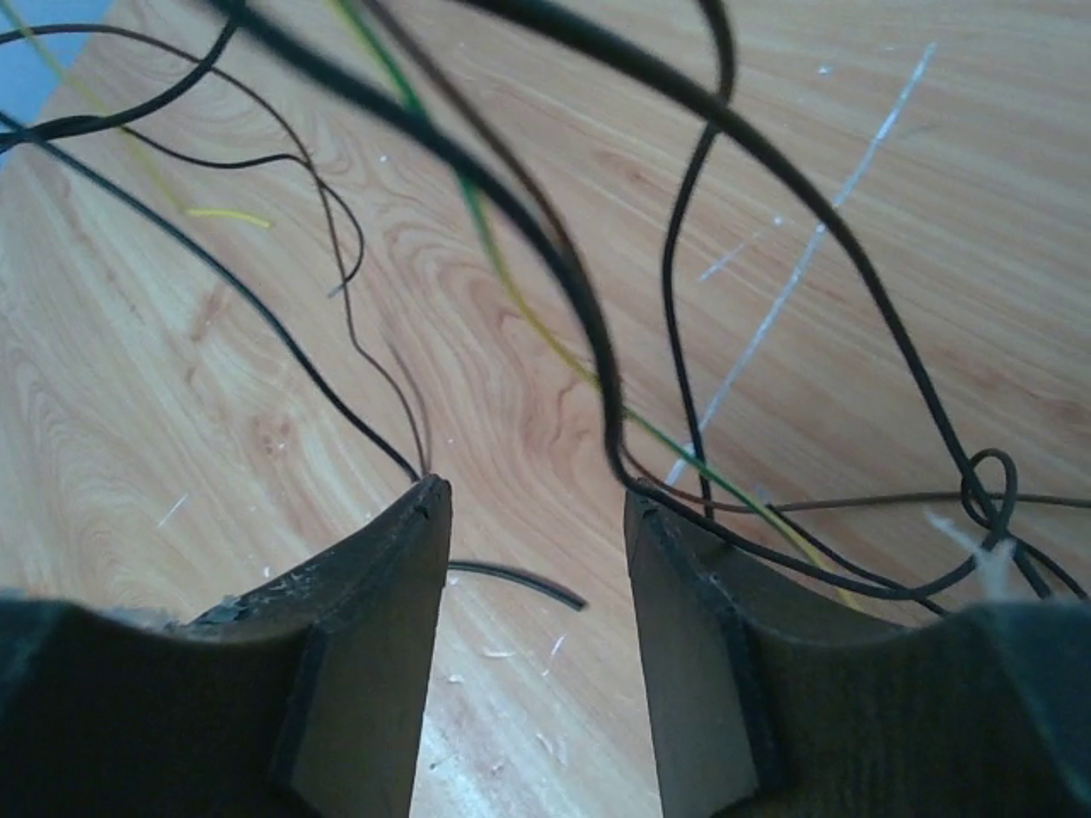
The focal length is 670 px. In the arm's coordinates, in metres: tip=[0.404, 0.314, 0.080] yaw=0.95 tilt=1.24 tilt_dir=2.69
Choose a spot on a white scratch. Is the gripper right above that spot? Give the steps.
White scratch: at (926, 58)
Where the gripper would land: (612, 529)
Error right in the image ≈ 0.106 m
Error up in the image ≈ 0.131 m
Image right, in the arm's axes = (cos(yaw), sin(yaw)) = (cos(0.95), sin(0.95)) = (0.582, 0.813)
Image up, in the arm's axes = (-sin(yaw), cos(yaw)) = (-0.813, 0.582)
Move = error right * image right + error up * image up = 0.106 * (0.582, 0.813) + 0.131 * (-0.813, 0.582) = (-0.045, 0.162) m
New position = tip + move = (0.404, 0.314) + (-0.045, 0.162) = (0.359, 0.476) m
Distance to move = sqrt((-0.045)^2 + 0.162^2) = 0.168 m
Lined up (within 0.02 m)? 0.168 >= 0.02, so no
